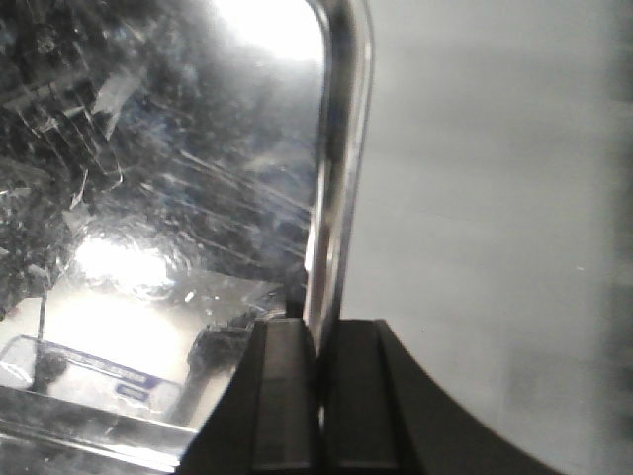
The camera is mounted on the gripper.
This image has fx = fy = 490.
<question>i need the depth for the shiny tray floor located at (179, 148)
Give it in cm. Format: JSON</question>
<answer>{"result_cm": 15.3}</answer>
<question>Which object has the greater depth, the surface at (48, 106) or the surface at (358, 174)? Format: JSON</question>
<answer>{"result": "surface at (358, 174)"}</answer>
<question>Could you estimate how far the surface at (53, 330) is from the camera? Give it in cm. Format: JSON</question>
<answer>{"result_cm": 16.7}</answer>
